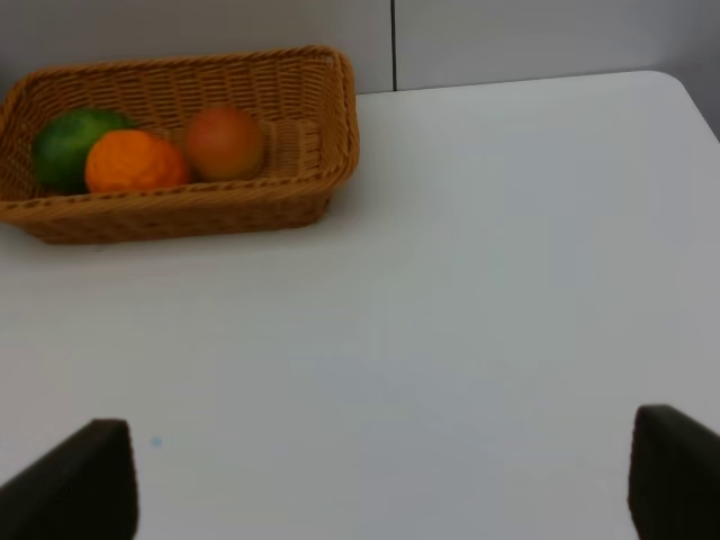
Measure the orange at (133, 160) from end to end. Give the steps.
Actual size ≈ 6.7 cm
Edges: (86, 163), (182, 157)
Size in pixels = sqrt((182 - 86)^2 + (163 - 157)^2) = 96 px
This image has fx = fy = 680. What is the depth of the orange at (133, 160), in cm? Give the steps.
Distance from the camera = focal length * actual size / size in pixels = 680 * 6.7 / 96 = 47.5 cm
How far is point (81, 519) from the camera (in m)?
0.100
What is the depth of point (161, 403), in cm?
44.1
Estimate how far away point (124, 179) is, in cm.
49.0
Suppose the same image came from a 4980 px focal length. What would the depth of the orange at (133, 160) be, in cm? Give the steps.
Distance from the camera = focal length * actual size / size in pixels = 4980 * 6.7 / 96 = 347.6 cm
